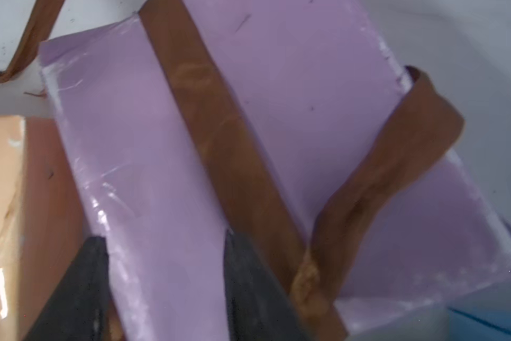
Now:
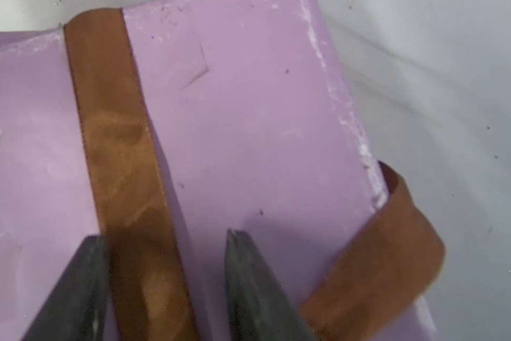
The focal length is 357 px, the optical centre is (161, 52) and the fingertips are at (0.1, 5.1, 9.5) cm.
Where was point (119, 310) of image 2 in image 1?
[221, 192]
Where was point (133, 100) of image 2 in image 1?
[198, 51]
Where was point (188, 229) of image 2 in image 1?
[257, 132]
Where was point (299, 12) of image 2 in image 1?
out of view
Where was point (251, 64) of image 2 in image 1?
[281, 4]
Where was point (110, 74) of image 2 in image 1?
[178, 37]
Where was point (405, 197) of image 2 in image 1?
[427, 84]
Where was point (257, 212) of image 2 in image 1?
[309, 108]
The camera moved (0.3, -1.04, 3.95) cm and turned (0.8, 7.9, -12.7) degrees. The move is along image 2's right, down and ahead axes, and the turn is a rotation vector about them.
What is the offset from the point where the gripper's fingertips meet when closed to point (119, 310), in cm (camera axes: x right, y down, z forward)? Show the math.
Same point in image 1: (221, 192)
Lens distortion: small
Without the rotation = (221, 192) rotated by (-0.8, -7.9, 12.7) degrees = (139, 201)
Shift in y = 201 - 310 = -109 px
Pixels from centre = 201 - 52 = 149 px
Depth = (focal length * move down - pixels from centre * move ahead) / shift = (357 * (-1.04) - 149 * 3.95) / (-109) = (-371.28 - 588.55) / (-109) = -959.83 / (-109) = 8.8 cm
Right of the camera ≈ -1.0 cm
Down from the camera ≈ 6.0 cm
Offset = (right, down, depth) - fingertips = (-1.0, 6.0, 8.8) - (0.1, 5.1, 9.5) = (-1.1, 0.9, -0.7) cm
If I closed now, would that point be between the fingertips? yes
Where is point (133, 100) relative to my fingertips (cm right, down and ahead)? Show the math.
Same point in image 1: (198, 51)
Lens distortion: small
Without the rotation = (198, 51) rotated by (-0.8, -7.9, 12.7) degrees = (148, 59)
Shift in y = 59 - 100 = -41 px
Pixels from centre = 59 - 52 = 7 px
Depth = (focal length * move down - pixels from centre * move ahead) / shift = (357 * (-1.04) - 7 * 3.95) / (-41) = (-371.28 - 27.65) / (-41) = -398.93 / (-41) = 9.7 cm
Right of the camera = (x - centre x) * depth / focal length = (133 - 161) * 9.7 / 357 = -0.8 cm
Down from the camera = (y - centre y) * depth / focal length = (100 - 52) * 9.7 / 357 = 1.3 cm
Offset = (right, down, depth) - fingertips = (-0.8, 1.3, 9.7) - (0.1, 5.1, 9.5) = (-0.9, -3.8, 0.2) cm
If I closed now, would that point be between the fingertips? no
